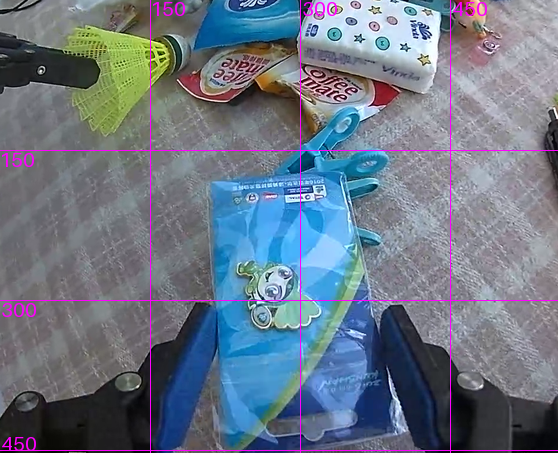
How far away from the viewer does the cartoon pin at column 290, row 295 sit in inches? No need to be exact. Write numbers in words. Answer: five inches
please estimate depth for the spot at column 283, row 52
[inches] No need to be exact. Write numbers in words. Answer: eight inches
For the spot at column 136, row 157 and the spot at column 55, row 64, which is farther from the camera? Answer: the spot at column 136, row 157
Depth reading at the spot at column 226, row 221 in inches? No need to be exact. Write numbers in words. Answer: six inches
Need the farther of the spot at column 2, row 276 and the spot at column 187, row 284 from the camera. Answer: the spot at column 2, row 276
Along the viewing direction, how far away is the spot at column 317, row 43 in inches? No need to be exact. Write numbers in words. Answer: seven inches
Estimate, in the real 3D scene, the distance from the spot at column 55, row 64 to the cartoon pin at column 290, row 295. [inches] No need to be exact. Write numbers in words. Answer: seven inches
